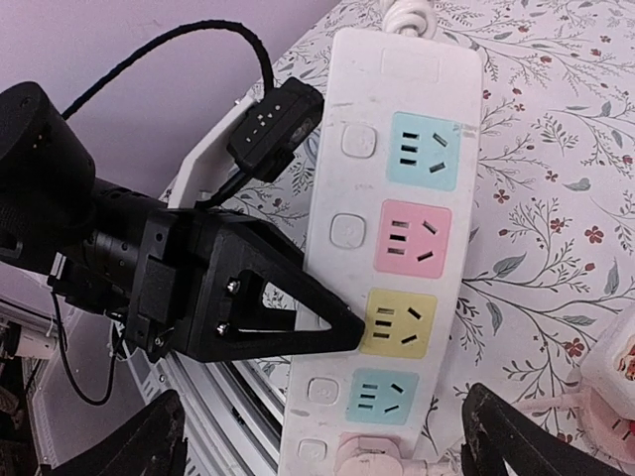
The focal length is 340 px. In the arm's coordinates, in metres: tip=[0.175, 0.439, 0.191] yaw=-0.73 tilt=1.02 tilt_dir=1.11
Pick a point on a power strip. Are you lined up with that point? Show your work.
Power strip: pixel (395, 178)
Spot straight below the gripper: (388, 410)
Gap right in the image ≈ 0.029 m
Gap up in the image ≈ 0.095 m
Image right, in the arm's axes = (cos(yaw), sin(yaw)) = (cos(-0.73), sin(-0.73)) = (0.745, -0.667)
Image up, in the arm's axes = (-sin(yaw), cos(yaw)) = (0.667, 0.745)
Move = gap right * image right + gap up * image up = 0.029 * (0.745, -0.667) + 0.095 * (0.667, 0.745) = (0.085, 0.051) m
Target = tip + move = (0.175, 0.439) + (0.085, 0.051) = (0.260, 0.490) m
Length of the move = sqrt(0.085^2 + 0.051^2) = 0.099 m
Lined up (within 0.02 m)? 0.099 >= 0.02, so no
